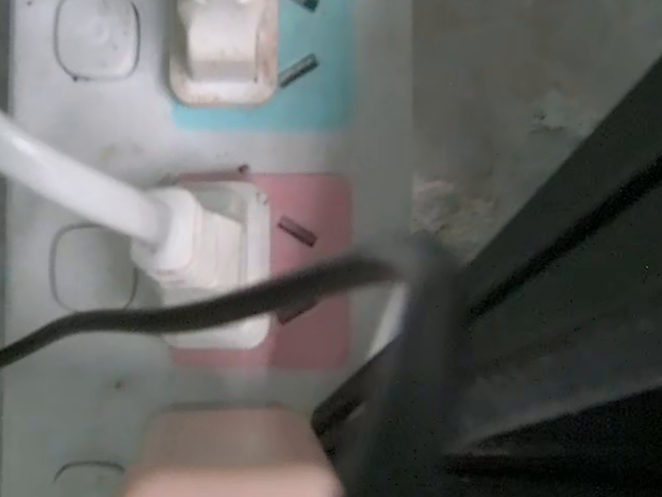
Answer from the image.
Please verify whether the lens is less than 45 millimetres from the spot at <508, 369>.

No.

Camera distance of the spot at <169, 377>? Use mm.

Approximately 126 millimetres.

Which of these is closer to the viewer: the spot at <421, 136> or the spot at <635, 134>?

The spot at <635, 134> is nearer.

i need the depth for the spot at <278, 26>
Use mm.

Estimated at 129 millimetres.

